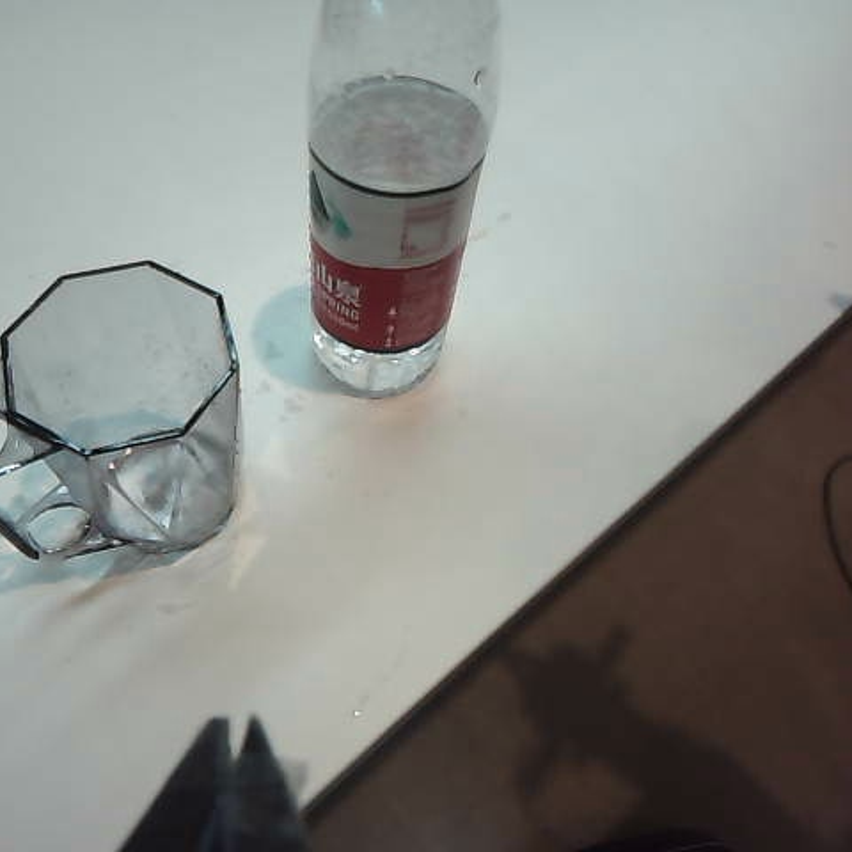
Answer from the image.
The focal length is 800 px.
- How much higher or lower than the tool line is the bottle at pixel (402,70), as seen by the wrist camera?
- Offset is 5.4 cm up.
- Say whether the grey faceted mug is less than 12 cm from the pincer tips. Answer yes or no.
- No
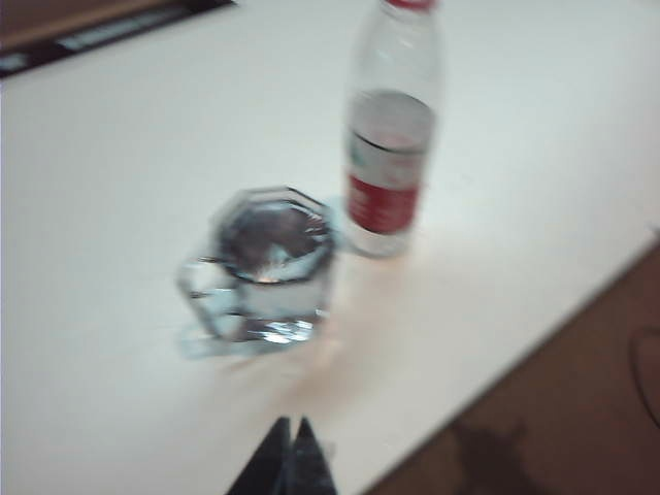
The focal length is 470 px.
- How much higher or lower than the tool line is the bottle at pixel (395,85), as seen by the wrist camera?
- Offset is 2.6 cm up.
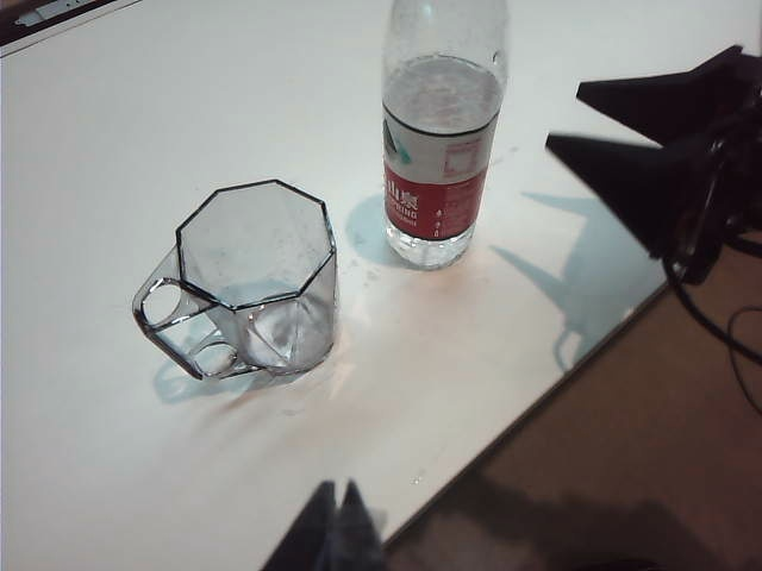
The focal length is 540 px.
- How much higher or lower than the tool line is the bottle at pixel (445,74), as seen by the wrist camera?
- Offset is 4.2 cm up.
